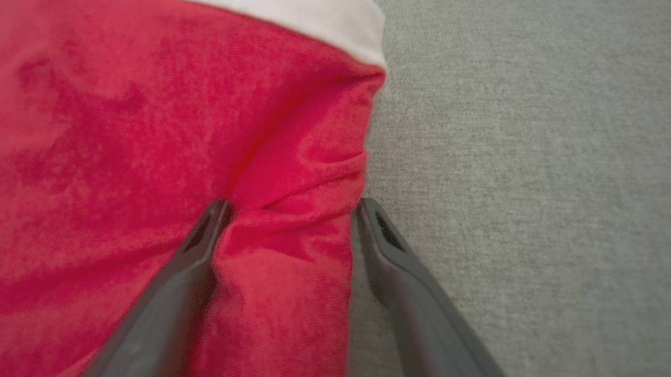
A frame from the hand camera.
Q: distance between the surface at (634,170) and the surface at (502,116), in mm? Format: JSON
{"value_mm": 46}
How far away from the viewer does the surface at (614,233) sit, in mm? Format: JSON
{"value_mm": 103}
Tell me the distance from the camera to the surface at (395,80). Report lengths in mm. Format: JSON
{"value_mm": 135}
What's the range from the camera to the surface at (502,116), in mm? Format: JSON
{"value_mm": 126}
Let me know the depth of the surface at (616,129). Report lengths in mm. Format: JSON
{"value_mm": 124}
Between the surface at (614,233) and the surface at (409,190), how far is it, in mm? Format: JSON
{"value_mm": 62}
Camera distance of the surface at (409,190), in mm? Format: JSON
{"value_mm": 108}
